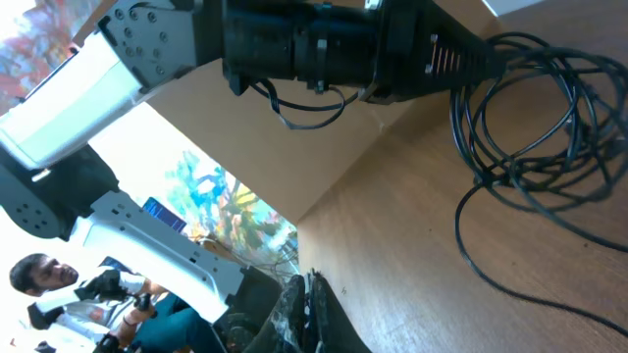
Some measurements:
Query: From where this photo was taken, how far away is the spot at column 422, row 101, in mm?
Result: The spot at column 422, row 101 sits about 859mm away.
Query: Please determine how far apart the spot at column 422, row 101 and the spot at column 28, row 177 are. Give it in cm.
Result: 82.2cm
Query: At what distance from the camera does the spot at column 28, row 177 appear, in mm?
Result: Its depth is about 315mm.
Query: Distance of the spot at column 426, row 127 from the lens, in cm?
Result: Estimated at 71.8cm.
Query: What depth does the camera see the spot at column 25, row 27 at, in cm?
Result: Depth: 198.1cm.
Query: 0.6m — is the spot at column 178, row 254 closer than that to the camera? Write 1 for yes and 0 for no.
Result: 1
